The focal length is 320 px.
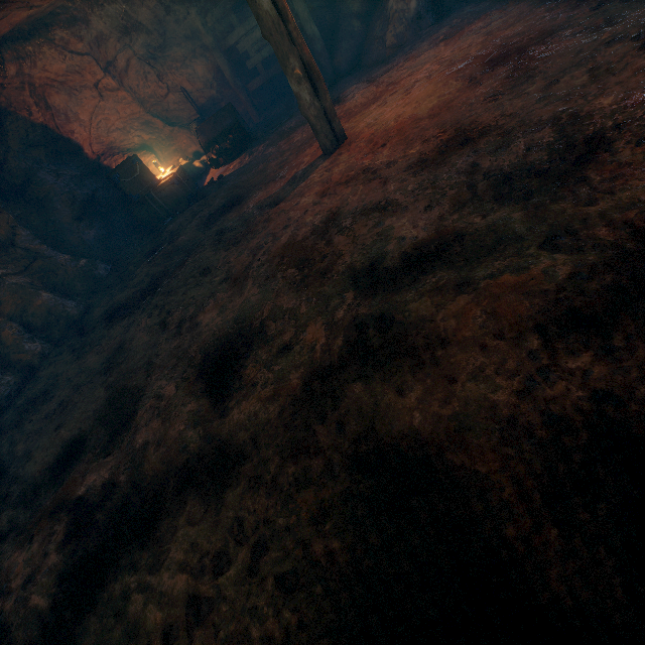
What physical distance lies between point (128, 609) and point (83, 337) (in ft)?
20.2

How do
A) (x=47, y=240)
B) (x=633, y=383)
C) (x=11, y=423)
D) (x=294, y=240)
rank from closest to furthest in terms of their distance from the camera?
(x=633, y=383), (x=294, y=240), (x=11, y=423), (x=47, y=240)

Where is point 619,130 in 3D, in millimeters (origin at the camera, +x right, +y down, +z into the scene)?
(2703, -1749, 2938)

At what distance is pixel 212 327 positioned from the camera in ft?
14.3

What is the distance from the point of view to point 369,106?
23.0 ft

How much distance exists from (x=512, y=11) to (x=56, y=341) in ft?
38.9

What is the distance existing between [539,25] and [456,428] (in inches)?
266

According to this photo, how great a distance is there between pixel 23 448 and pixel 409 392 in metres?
6.01

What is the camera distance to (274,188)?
680 centimetres

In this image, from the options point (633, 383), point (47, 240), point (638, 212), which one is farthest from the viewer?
point (47, 240)

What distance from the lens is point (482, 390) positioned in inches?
80.4

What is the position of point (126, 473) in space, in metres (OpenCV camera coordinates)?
(-2.05, 1.57, 3.37)

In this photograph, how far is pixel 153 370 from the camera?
4.40 meters

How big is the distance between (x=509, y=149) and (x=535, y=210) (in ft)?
3.73

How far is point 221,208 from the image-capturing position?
7.78 metres

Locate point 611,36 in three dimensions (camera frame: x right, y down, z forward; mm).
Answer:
(3345, -3310, 3736)

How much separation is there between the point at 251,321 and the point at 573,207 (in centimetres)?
338

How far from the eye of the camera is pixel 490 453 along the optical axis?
1839mm

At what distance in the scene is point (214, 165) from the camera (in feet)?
34.9

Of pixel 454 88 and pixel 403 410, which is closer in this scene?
pixel 403 410

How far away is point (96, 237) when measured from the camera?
10.8 meters

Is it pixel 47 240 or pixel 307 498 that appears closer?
pixel 307 498

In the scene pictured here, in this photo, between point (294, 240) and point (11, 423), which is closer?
point (294, 240)
